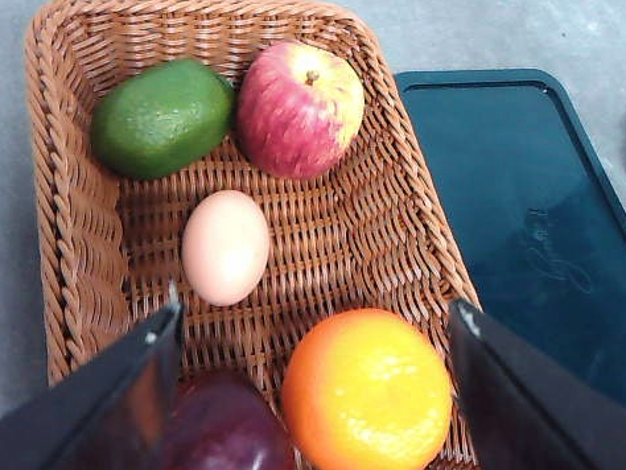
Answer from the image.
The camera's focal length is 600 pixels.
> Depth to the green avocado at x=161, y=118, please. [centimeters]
approximately 30.2 cm
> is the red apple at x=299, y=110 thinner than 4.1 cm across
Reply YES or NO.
NO
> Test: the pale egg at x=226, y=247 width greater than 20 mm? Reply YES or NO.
YES
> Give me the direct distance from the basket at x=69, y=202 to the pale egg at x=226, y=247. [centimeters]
approximately 7.4 cm
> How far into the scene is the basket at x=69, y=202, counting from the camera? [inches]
approximately 10.6 in
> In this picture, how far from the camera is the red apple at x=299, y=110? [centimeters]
approximately 31.2 cm
